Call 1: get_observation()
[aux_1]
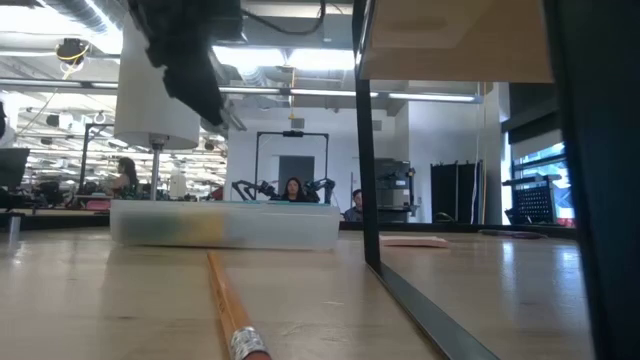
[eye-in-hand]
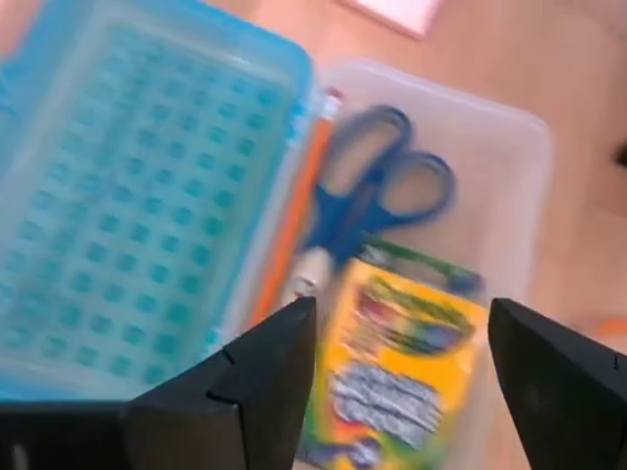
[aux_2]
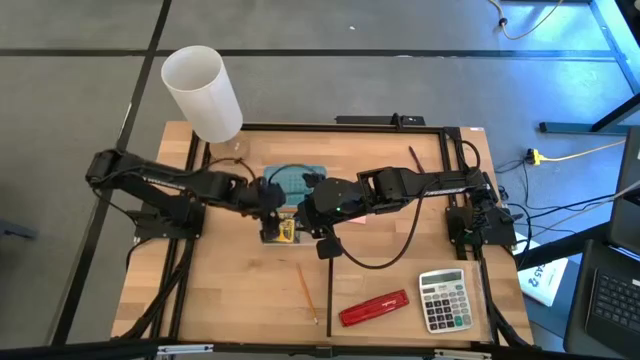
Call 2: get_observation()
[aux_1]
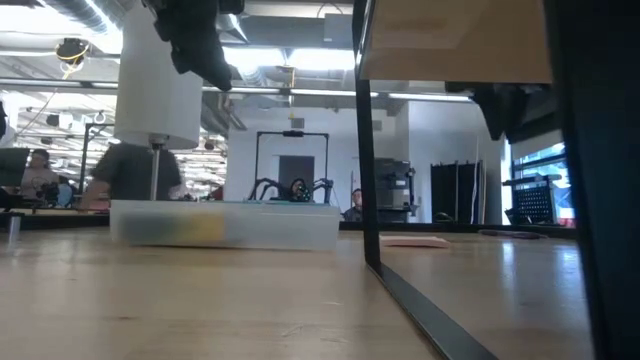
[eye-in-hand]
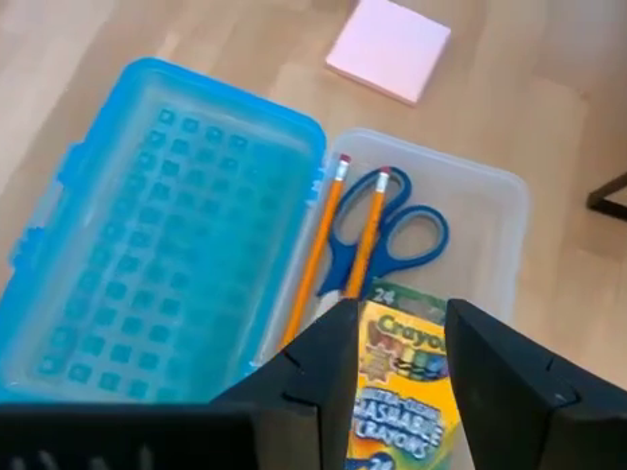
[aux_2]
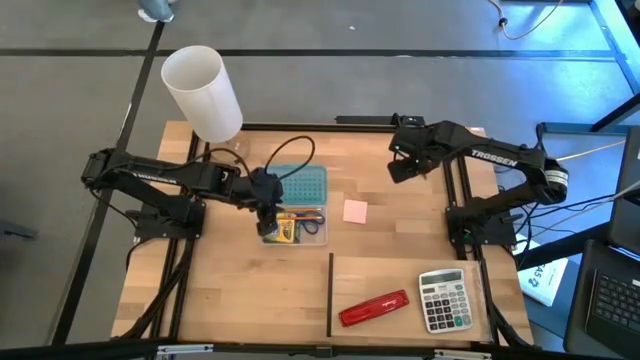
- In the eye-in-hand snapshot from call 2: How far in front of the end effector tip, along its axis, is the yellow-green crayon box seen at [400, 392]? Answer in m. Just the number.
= 0.105
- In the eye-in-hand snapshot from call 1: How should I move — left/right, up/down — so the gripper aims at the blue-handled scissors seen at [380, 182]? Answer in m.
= left 0.001, then up 0.005
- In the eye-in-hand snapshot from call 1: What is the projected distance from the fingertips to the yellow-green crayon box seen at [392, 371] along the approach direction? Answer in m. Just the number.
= 0.076
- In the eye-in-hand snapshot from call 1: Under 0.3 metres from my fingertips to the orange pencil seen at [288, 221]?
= yes
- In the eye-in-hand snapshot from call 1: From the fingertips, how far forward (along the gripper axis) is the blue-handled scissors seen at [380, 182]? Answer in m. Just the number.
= 0.154
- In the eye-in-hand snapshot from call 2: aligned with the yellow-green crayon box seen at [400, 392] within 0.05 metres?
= no
